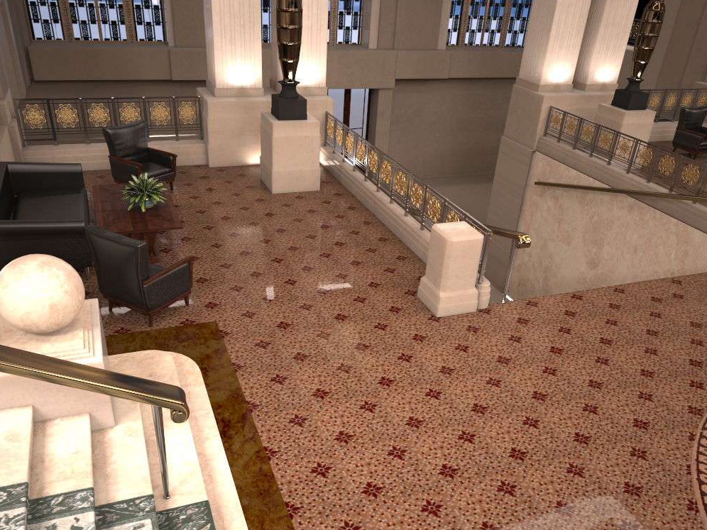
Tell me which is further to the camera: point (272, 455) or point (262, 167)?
point (262, 167)

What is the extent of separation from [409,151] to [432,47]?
2.94m

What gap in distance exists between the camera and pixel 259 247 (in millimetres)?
7276

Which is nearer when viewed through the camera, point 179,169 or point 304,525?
point 304,525

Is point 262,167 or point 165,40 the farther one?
point 165,40

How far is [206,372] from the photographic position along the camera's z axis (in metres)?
5.05

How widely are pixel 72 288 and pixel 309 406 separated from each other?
6.24 feet

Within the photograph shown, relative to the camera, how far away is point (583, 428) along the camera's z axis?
468 cm

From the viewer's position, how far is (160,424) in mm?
3369

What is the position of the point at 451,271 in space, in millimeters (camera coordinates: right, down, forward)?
(927, 64, 5924)

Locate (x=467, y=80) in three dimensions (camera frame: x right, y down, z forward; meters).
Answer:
(3.33, -5.34, 18.99)

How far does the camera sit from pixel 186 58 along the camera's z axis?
1537cm

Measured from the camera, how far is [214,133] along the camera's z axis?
9635 millimetres

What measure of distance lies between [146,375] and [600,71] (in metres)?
10.5

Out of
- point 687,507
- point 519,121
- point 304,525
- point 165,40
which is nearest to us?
point 304,525

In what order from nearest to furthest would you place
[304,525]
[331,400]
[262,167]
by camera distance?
[304,525], [331,400], [262,167]

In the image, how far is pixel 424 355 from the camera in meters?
5.45

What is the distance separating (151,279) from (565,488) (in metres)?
3.71

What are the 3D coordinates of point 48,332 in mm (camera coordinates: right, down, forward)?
(-1866, 413, 3810)

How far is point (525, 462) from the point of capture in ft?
14.1

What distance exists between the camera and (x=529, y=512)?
3876 mm

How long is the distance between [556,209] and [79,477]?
9808 millimetres

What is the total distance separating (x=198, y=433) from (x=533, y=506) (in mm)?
2353
